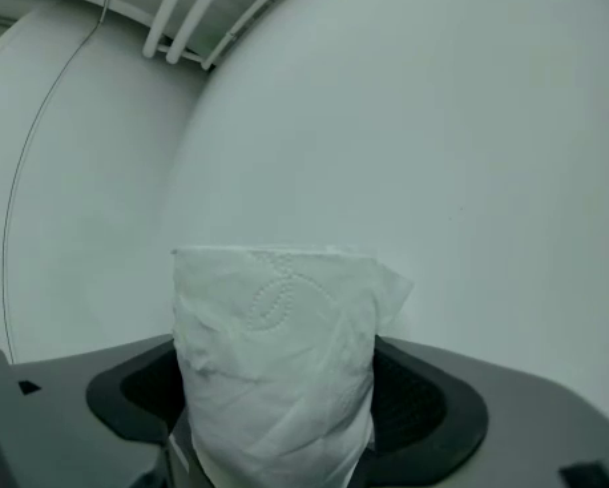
Which is closer to where the photo was taken from, the roll seen at (278, 374) or pixel (274, 240)? -> The roll seen at (278, 374)
what's the real distance the roll seen at (278, 374) to pixel (338, 56) -> About 357 millimeters
Pixel (338, 56): how much farther than pixel (192, 399)? -> About 162 millimeters
Find the distance between pixel (459, 193) and pixel (387, 165). -> About 59 millimeters
Pixel (234, 367) nearer to the lens than pixel (459, 193)? -> Yes
In terms of distance to the camera, which is greater: pixel (387, 165) or pixel (177, 91)? -> Pixel (177, 91)
Roughly how far is pixel (192, 399) from pixel (177, 91) in the actual scene? -> About 1652 millimeters
